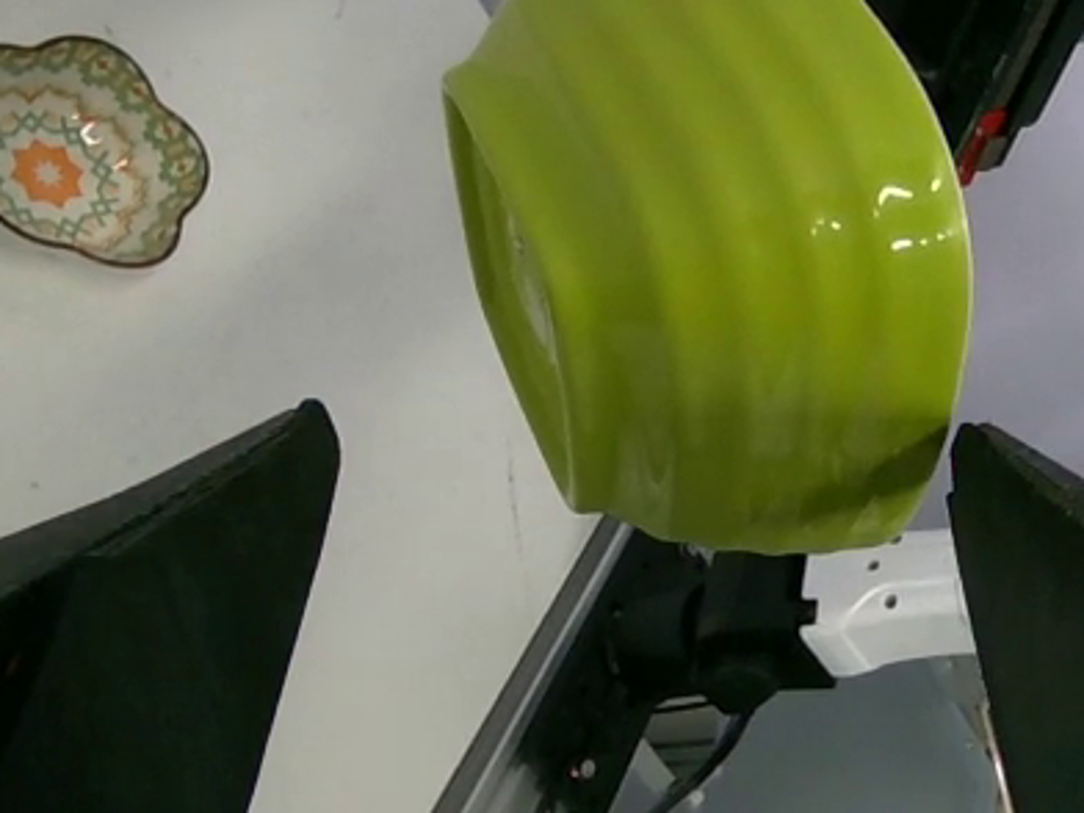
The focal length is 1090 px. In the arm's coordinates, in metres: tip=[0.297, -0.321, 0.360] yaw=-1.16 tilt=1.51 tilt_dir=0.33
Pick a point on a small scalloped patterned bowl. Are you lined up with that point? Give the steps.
Small scalloped patterned bowl: at (87, 167)
Spot straight below the gripper: (638, 439)
Gap right in the picture ≈ 0.015 m, after correcting for the viewing angle (in raw pixels, the point is left of the landing spot)
Gap up in the picture ≈ 0.232 m
Picture right, in the arm's axes = (cos(yaw), sin(yaw)) = (cos(-1.16), sin(-1.16)) = (0.399, -0.917)
Picture up, in the arm's axes = (-sin(yaw), cos(yaw)) = (0.917, 0.399)
Move = gap right × picture right + gap up × picture up = 0.015 × (0.399, -0.917) + 0.232 × (0.917, 0.399) = (0.219, 0.079) m
Goal = tip + move = (0.297, -0.321) + (0.219, 0.079) = (0.516, -0.242) m
Distance to move = √(0.219² + 0.079²) = 0.233 m
Lined up (within 0.02 m)? 0.233 ≥ 0.02, so no
